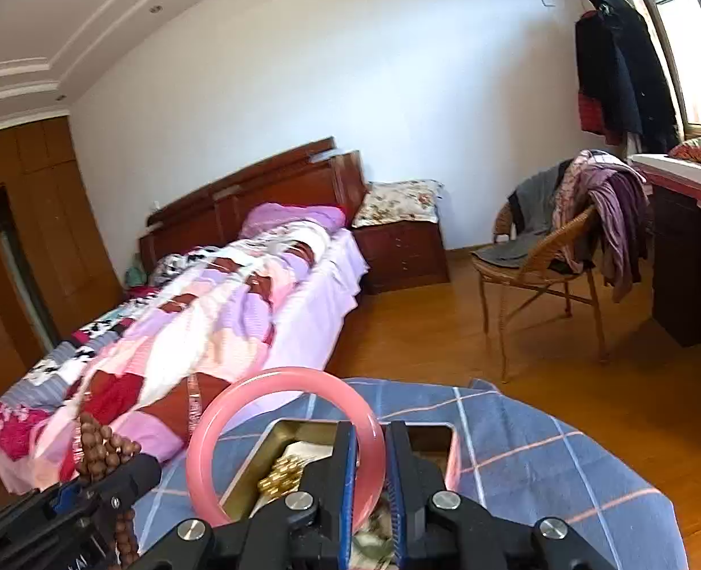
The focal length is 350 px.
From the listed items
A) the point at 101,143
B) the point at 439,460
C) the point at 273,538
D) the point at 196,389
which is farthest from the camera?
the point at 101,143

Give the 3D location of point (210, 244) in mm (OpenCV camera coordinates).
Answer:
(-1055, -331, 2516)

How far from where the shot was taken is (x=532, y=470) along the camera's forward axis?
0.24 metres

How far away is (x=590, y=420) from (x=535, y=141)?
1.88m

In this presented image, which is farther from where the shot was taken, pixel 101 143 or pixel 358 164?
pixel 101 143

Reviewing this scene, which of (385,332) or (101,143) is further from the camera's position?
(101,143)

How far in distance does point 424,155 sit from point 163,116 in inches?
86.41

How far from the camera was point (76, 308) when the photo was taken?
255.5cm

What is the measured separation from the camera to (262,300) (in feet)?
3.64

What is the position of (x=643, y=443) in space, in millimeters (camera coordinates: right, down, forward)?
(894, 440, 705)

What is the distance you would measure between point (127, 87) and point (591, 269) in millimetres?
3737

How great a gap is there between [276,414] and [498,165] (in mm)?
2252

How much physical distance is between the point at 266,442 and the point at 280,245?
1366mm

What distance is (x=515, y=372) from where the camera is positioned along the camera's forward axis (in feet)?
3.99

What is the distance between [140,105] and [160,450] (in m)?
3.17

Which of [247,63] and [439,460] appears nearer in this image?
[439,460]

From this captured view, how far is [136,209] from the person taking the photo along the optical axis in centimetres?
283.3

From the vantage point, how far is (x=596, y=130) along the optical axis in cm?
160.8

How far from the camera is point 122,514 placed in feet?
0.36

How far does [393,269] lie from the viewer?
2.18 metres

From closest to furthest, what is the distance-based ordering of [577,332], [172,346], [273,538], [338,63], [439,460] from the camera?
1. [273,538]
2. [439,460]
3. [172,346]
4. [577,332]
5. [338,63]

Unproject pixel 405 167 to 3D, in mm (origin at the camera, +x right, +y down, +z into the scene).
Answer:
(362, -806, 2280)

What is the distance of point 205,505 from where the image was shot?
100 millimetres
